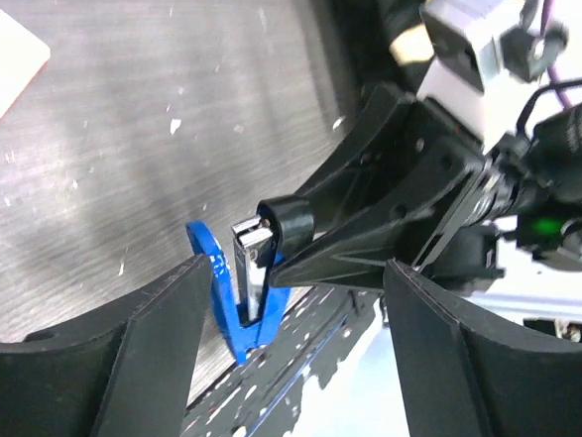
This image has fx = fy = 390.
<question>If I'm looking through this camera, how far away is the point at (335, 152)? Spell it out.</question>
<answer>twenty-four centimetres</answer>
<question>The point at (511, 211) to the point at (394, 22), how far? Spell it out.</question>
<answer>twenty-three centimetres</answer>
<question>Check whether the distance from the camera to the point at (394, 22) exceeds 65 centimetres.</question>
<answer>no</answer>
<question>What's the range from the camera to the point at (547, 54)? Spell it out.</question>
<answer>sixteen centimetres</answer>
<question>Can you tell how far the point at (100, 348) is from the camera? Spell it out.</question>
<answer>seven centimetres</answer>
